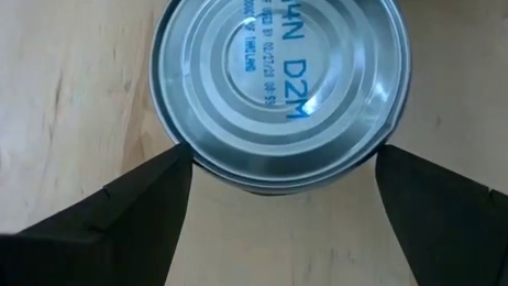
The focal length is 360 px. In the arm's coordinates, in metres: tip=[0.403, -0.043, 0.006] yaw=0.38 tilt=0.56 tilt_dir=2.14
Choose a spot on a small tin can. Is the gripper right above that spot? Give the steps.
Small tin can: pixel (282, 65)
Spot straight below the gripper: (286, 157)
Offset right in the image ≈ 0.000 m
Offset up in the image ≈ 0.024 m
Image right, in the arm's axes = (cos(yaw), sin(yaw)) = (cos(0.38), sin(0.38)) = (0.929, 0.371)
Image up, in the arm's axes = (-sin(yaw), cos(yaw)) = (-0.371, 0.929)
Move = offset right × image right + offset up × image up = 0.000 × (0.929, 0.371) + 0.024 × (-0.371, 0.929) = (-0.009, 0.022) m
Goal = tip + move = (0.403, -0.043) + (-0.009, 0.022) = (0.394, -0.021) m
Distance to move = √((-0.009)² + 0.022²) = 0.024 m
Lined up (within 0.02 m)? 0.024 ≥ 0.02, so no
